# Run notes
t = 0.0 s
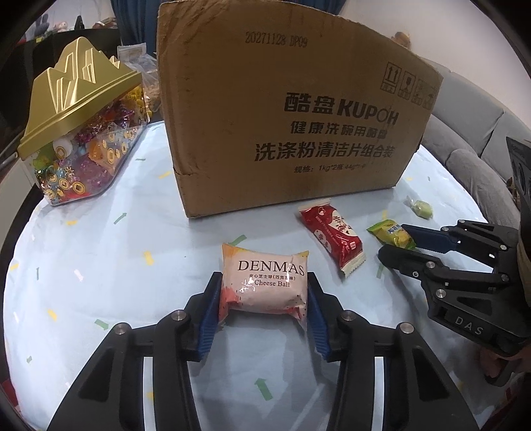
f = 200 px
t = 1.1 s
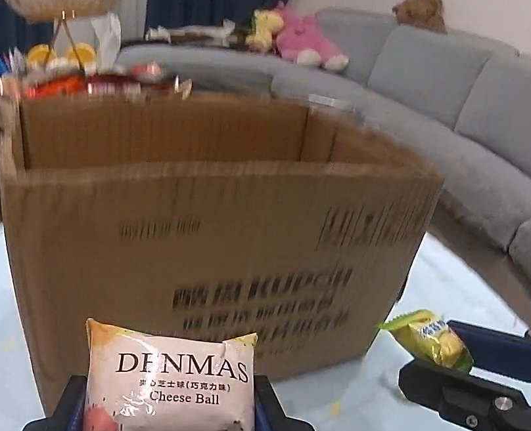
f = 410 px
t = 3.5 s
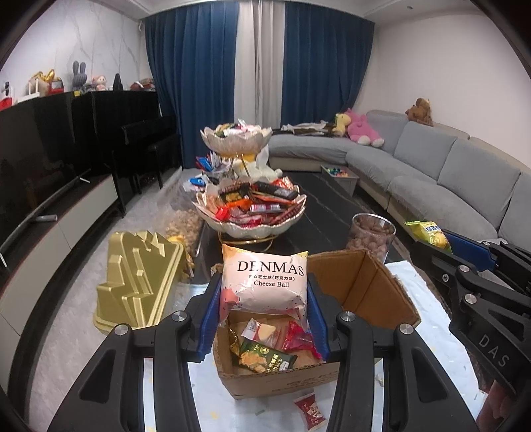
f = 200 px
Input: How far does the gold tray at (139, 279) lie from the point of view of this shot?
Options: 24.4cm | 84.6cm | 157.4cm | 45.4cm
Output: 24.4cm
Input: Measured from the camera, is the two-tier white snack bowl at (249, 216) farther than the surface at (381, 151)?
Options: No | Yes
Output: No
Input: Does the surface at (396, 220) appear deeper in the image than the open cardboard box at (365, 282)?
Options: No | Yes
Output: Yes
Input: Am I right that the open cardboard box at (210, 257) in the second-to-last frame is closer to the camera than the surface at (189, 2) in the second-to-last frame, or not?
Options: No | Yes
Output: Yes
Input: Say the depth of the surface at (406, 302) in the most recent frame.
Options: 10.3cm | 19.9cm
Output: 19.9cm
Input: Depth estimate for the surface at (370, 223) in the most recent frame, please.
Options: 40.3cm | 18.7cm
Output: 40.3cm
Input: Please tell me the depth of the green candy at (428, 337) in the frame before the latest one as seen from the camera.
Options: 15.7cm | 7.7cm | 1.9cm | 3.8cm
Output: 15.7cm
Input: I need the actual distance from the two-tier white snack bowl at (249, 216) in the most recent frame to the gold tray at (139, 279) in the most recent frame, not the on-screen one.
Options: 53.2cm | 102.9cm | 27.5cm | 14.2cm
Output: 27.5cm
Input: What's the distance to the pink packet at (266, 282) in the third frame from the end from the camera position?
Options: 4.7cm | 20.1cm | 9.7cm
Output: 9.7cm
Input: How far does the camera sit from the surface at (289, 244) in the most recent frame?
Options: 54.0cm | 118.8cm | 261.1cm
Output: 54.0cm
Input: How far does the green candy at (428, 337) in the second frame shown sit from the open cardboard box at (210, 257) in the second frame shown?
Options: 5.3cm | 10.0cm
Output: 10.0cm
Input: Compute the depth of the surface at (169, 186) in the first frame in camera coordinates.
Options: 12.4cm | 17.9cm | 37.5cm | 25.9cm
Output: 17.9cm
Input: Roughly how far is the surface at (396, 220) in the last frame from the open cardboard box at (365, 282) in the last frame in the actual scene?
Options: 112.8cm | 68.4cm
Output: 112.8cm
